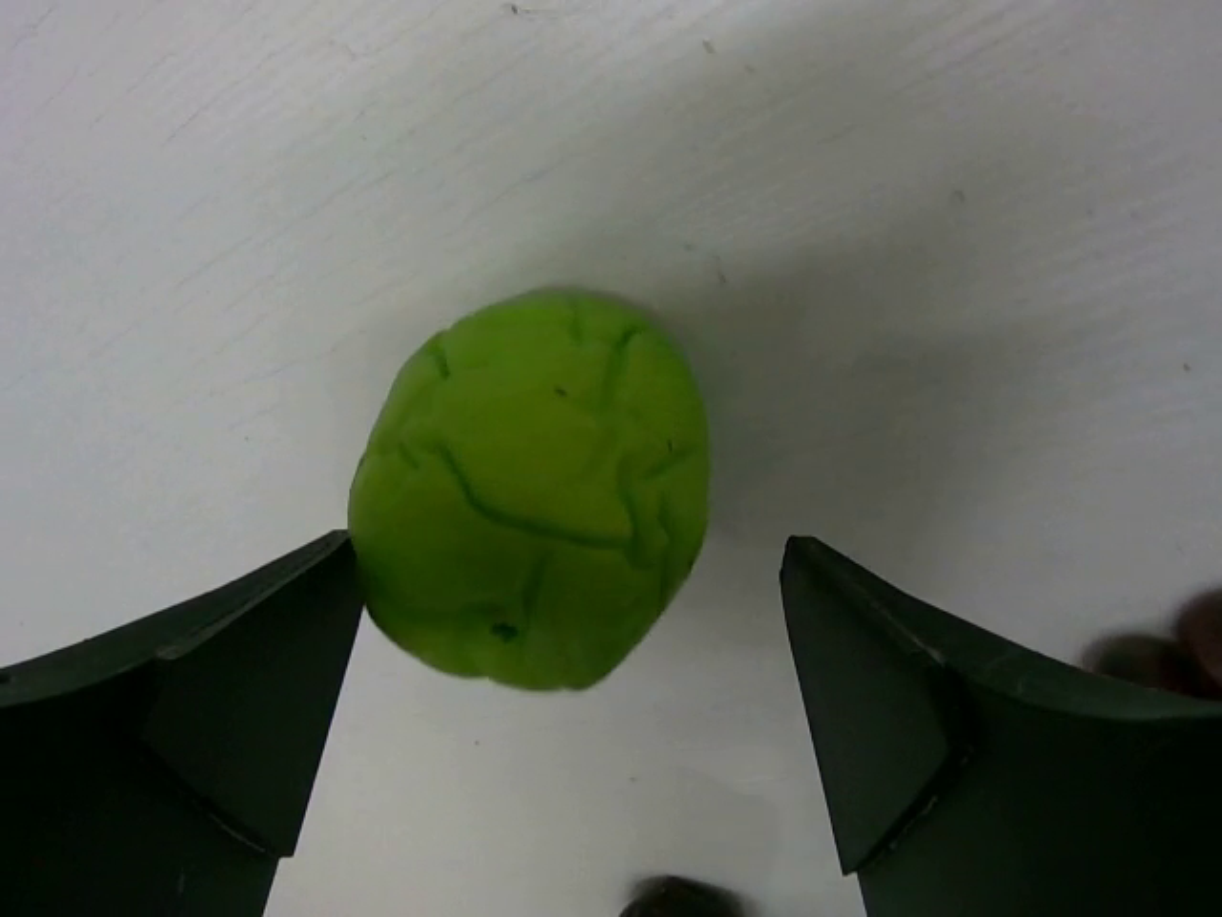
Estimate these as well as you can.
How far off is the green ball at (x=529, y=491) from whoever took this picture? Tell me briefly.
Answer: It's about 5 inches away.
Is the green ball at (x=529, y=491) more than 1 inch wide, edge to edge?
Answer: yes
